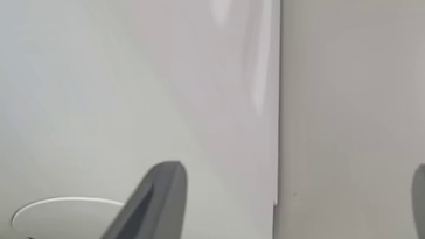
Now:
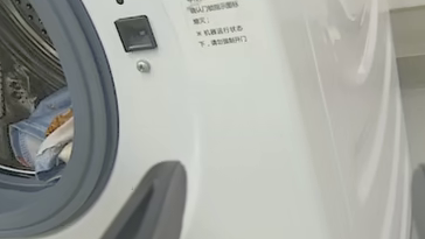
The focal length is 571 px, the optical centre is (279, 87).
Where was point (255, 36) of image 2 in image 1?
out of view
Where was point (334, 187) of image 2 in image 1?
out of view
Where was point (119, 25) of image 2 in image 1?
out of view
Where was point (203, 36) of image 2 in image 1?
out of view
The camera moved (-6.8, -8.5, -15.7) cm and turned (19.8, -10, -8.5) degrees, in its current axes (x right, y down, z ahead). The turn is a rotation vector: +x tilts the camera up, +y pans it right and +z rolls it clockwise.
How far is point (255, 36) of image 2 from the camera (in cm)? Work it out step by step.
Match in image 1: out of view, so can't triangulate
Depth by eye: about 29.9 cm
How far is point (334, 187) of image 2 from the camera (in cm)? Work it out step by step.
Match in image 1: out of view, so can't triangulate
Depth by eye: about 37.5 cm
